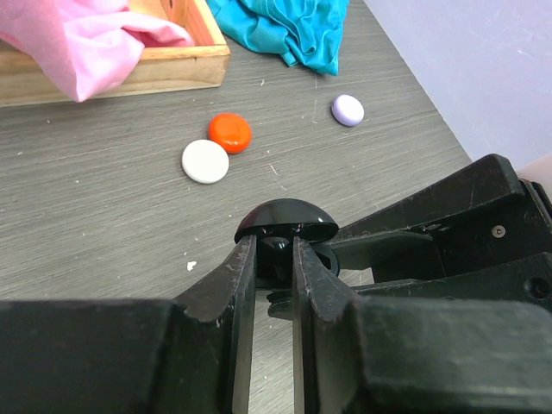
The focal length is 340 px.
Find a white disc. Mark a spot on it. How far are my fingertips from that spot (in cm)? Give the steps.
Where the fingertips would meet: pixel (271, 246), depth ≈ 14.9 cm
White disc: pixel (205, 163), depth ≈ 35.4 cm
Forward = object depth - fingertip depth = 35.4 - 14.9 = 20.5 cm
Right of the fingertips ≈ -7.2 cm
Down from the fingertips ≈ -6.4 cm
Total distance = √(forward² + right² + down²) = √(20.5² + (-7.2)² + (-6.4)²) = 22.7 cm
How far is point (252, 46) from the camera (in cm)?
46.9
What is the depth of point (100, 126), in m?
0.343
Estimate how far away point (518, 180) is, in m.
0.146
